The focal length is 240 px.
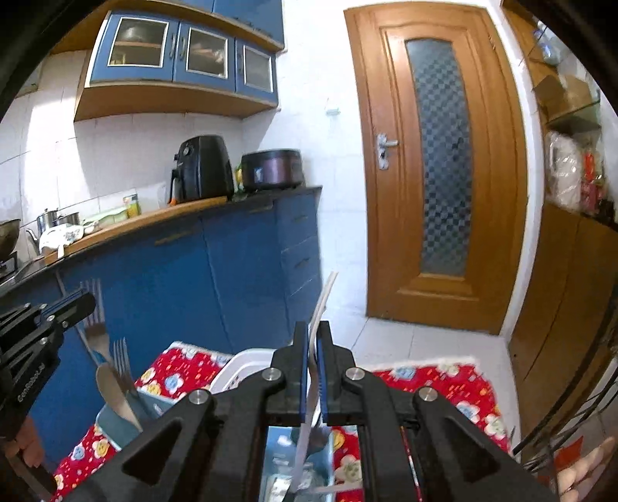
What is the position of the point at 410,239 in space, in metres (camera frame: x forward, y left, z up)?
(1.138, -0.518, 0.148)

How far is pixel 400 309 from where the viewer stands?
129.4 cm

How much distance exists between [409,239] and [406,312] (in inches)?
17.10

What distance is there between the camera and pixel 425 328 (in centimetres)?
125.1

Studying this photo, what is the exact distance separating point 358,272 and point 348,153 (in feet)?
2.243

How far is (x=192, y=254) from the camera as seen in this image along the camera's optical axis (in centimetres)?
66.2

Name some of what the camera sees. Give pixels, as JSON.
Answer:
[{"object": "metal fork", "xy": [97, 332]}, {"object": "caddy", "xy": [116, 425]}]

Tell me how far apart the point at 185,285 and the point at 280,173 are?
0.694 metres

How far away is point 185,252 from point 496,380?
4.595ft

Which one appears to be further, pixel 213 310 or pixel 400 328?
pixel 400 328

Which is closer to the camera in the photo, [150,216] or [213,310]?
[150,216]

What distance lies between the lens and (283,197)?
1.038 m

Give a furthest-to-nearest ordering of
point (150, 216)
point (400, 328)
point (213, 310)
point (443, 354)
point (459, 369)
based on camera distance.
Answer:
point (400, 328) → point (443, 354) → point (213, 310) → point (150, 216) → point (459, 369)

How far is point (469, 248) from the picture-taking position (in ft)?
3.280

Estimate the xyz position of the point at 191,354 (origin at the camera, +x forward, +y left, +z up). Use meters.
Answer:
(0.383, 0.220, -0.161)

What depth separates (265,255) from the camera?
988 mm

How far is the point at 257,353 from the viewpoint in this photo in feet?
0.942

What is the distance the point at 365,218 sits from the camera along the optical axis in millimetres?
1240
